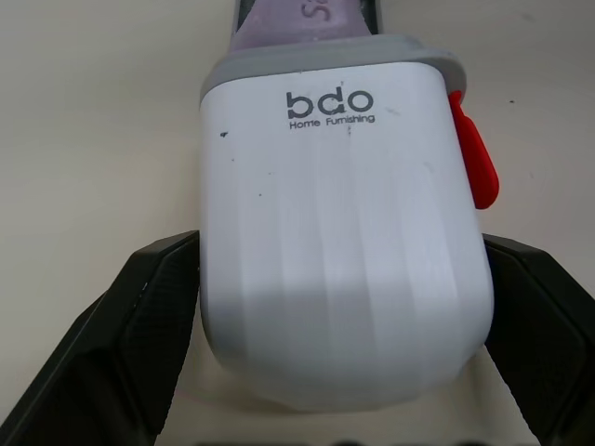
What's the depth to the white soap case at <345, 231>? Maybe 7.2cm.
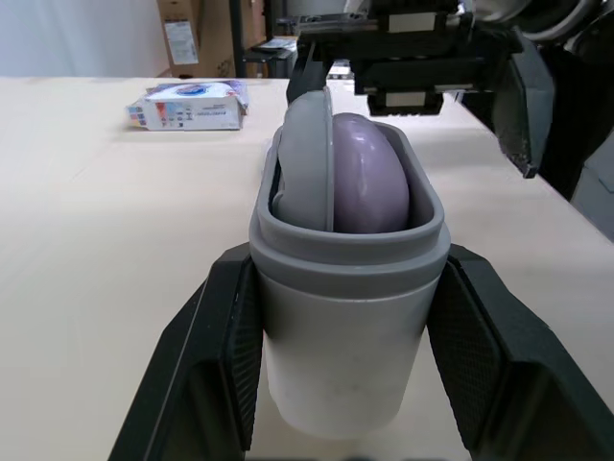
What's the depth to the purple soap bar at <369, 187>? Maybe 7.9cm.
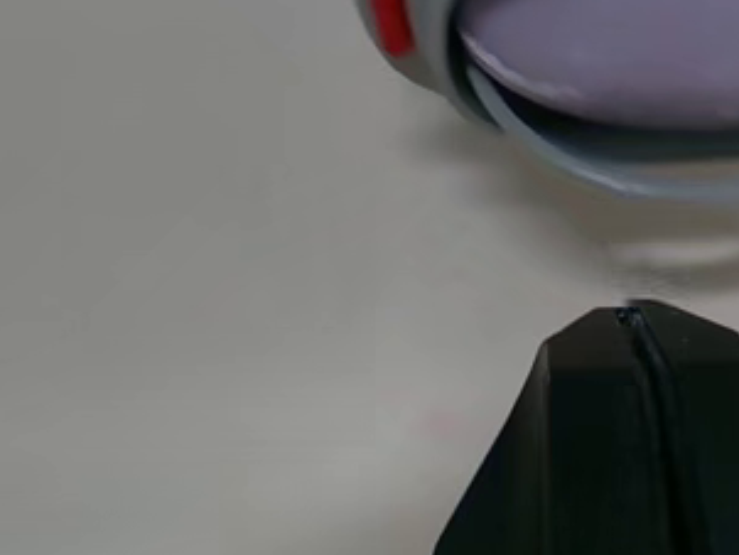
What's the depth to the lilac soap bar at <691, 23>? Maybe 9.3cm.
